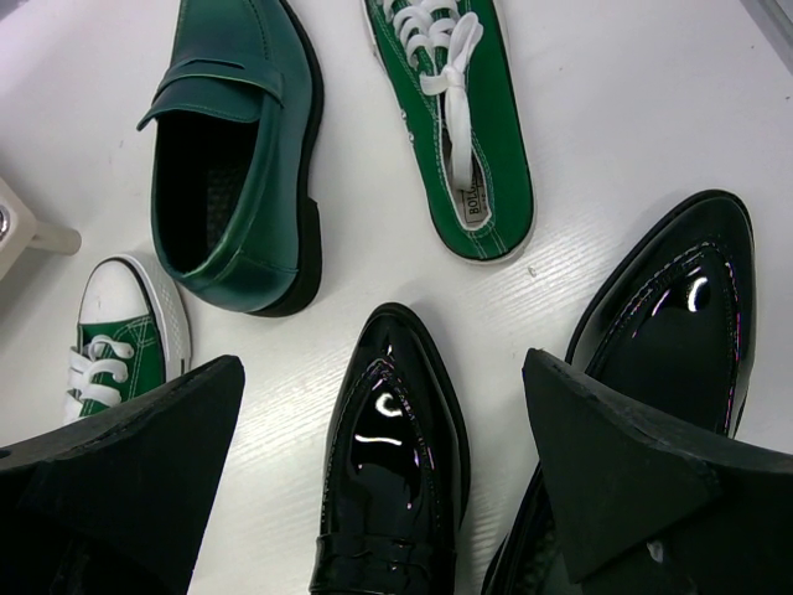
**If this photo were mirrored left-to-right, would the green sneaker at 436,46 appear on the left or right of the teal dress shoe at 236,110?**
Left.

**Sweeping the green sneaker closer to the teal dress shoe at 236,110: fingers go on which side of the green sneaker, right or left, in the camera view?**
Right.

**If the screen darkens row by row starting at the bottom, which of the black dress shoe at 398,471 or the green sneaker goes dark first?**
The black dress shoe.

